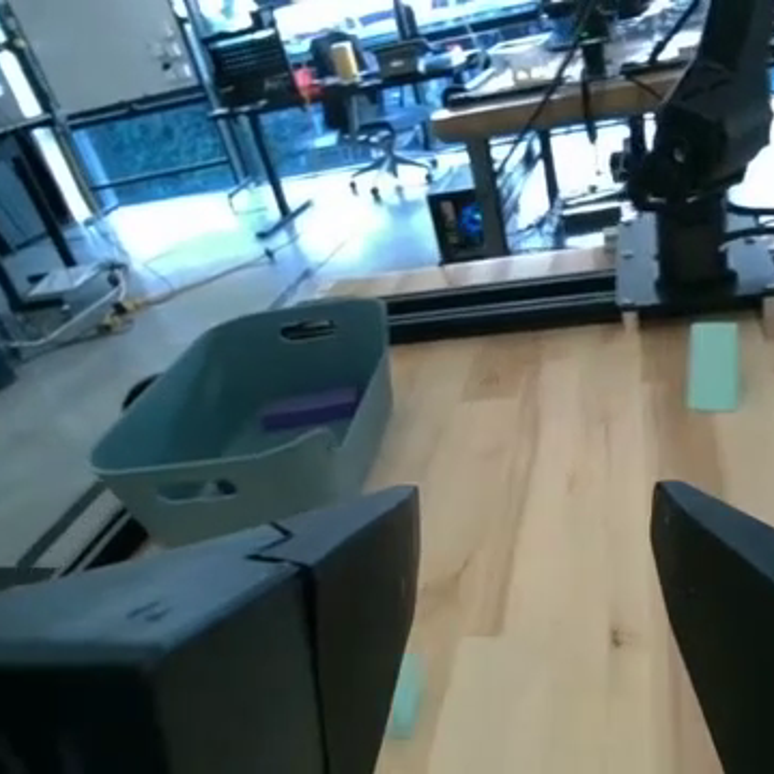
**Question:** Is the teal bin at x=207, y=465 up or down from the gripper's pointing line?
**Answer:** Down.

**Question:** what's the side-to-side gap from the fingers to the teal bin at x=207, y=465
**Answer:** Left: 14.3 cm.

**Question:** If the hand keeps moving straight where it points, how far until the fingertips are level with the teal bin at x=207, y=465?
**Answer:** 22.2 cm.

